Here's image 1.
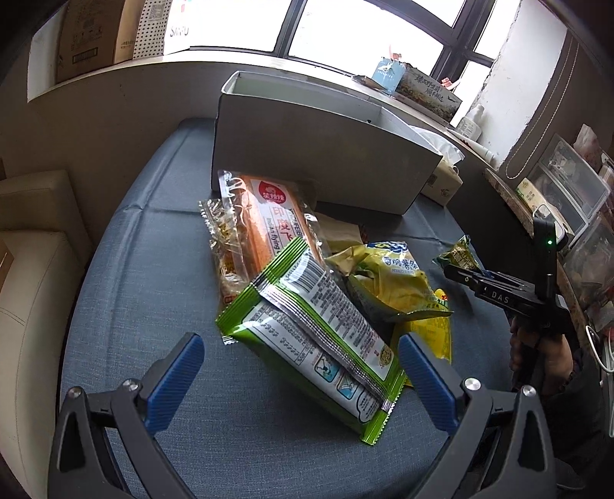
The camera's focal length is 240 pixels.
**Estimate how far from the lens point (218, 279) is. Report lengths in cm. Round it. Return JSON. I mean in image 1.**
{"value_cm": 18}

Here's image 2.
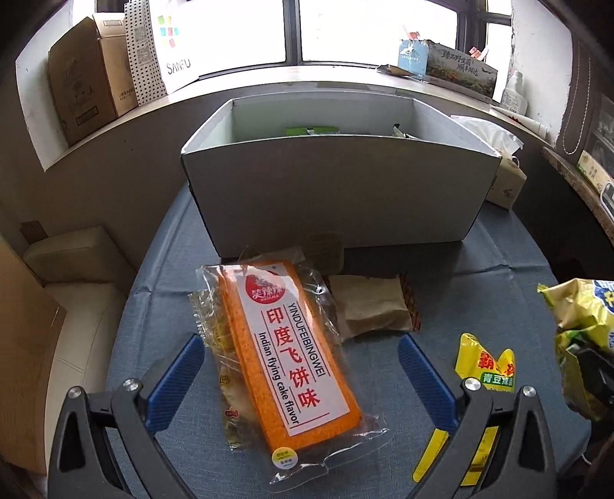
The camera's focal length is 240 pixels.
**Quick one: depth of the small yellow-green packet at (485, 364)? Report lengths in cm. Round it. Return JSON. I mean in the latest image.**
{"value_cm": 13}

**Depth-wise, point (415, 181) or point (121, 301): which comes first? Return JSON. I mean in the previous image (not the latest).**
{"value": "point (121, 301)"}

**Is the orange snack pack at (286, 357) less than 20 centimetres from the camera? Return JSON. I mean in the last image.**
{"value": true}

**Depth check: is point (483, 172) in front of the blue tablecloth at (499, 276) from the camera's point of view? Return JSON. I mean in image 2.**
{"value": true}

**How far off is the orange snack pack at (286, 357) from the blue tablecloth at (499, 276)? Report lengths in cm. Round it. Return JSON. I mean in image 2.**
{"value_cm": 26}

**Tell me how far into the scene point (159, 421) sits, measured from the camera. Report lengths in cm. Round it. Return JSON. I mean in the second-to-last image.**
{"value_cm": 6}

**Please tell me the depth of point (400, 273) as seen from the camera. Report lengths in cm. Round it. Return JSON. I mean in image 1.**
{"value_cm": 17}

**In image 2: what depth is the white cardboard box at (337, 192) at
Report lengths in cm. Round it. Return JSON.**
{"value_cm": 18}

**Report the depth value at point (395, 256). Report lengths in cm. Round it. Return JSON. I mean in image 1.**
{"value_cm": 18}

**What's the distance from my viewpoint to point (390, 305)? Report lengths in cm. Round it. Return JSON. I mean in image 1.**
{"value_cm": 17}

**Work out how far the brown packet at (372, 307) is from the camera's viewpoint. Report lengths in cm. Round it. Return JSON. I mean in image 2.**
{"value_cm": 18}

